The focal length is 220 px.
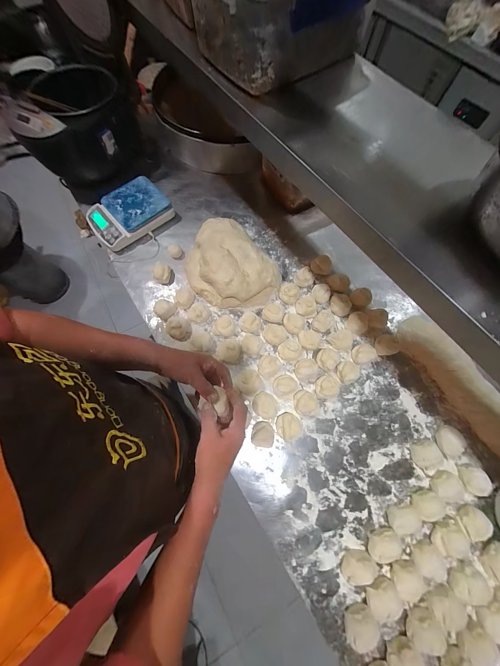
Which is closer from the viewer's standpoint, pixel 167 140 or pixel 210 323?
pixel 210 323

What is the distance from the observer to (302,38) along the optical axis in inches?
13.48

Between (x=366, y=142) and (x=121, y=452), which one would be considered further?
(x=366, y=142)

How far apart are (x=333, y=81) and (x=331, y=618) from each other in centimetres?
103.7

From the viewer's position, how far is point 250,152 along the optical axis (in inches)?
25.84

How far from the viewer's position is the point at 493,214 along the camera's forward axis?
9.94 inches

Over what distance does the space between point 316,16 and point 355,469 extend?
2.534ft

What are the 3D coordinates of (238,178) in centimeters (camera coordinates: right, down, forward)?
(-3.6, -49.9, 72.3)

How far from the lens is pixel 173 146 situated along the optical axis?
70.6cm

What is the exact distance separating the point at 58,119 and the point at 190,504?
0.820 meters

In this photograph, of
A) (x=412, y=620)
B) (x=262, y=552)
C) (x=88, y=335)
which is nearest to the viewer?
(x=88, y=335)

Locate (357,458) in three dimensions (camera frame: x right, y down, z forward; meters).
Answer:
(0.232, 0.272, 0.486)

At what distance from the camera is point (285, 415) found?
493mm

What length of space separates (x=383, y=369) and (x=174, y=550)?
1.725ft

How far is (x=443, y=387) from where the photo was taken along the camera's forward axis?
20.53 inches

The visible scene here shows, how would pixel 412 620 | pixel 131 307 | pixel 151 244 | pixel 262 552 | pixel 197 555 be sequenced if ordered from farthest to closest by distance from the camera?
pixel 131 307
pixel 262 552
pixel 151 244
pixel 412 620
pixel 197 555

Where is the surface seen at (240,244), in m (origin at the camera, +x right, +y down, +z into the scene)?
(-0.025, -0.226, 0.571)

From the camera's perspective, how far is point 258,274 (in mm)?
545

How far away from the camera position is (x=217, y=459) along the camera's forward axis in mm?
318

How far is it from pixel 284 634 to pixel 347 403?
118.6cm

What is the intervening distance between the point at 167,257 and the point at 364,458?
0.700m

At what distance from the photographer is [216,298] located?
556 mm

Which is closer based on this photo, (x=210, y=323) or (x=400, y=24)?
(x=210, y=323)
